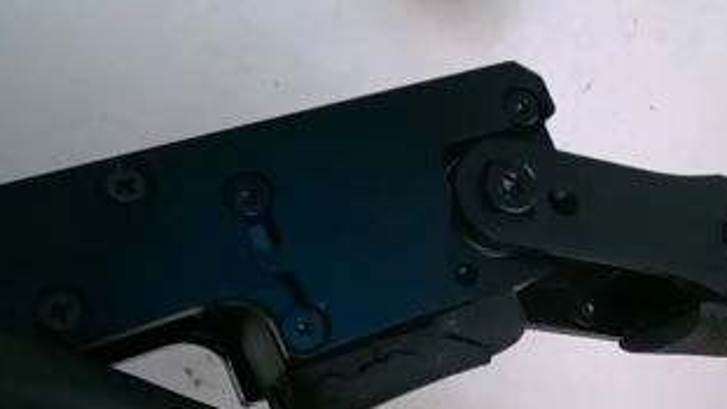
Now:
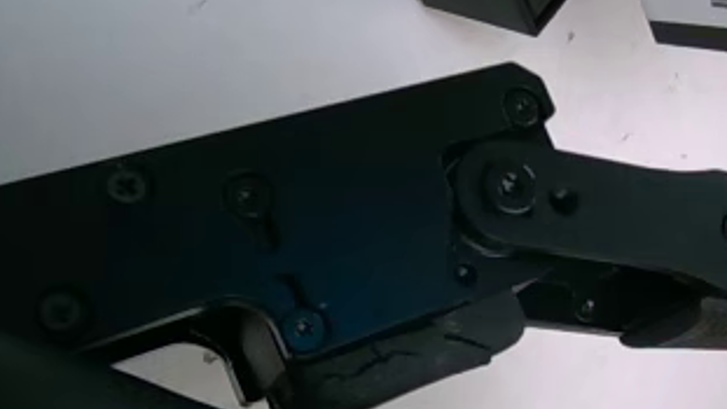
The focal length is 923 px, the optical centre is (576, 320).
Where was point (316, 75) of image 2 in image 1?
[256, 8]
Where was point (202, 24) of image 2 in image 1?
out of view
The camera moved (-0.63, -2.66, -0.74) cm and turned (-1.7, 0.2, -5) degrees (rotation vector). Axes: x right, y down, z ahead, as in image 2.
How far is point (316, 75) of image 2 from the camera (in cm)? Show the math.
Same point in image 1: (256, 8)
Lens distortion: small
Corrected for the turn = (256, 8) rotated by (1.7, -0.2, 5) degrees = (279, -51)
Parallax in y = -51 - 75 = -126 px
Pixels from centre = -51 - 320 = -371 px
Depth = (focal length * move down - pixels from centre * move ahead) / parallax = (923 * (-2.66) - (-371) * (-0.74)) / (-126) = (-2455.18 - 274.54) / (-126) = -2729.72 / (-126) = 21.7 cm
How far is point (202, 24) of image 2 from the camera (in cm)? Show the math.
Same point in image 1: out of view, so can't triangulate
Depth ~ 18.6 cm
